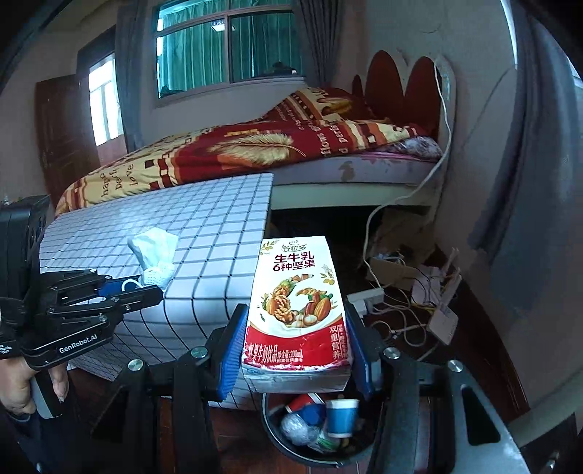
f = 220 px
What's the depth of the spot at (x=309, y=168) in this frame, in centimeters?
~74.3 centimeters.
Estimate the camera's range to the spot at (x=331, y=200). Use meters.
~0.839 meters.
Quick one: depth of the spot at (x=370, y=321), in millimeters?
~719 millimeters.
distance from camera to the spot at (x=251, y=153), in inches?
~27.3 inches.
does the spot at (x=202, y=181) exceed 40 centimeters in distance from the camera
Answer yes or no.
Yes.
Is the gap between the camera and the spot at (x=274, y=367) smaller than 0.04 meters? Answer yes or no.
No.
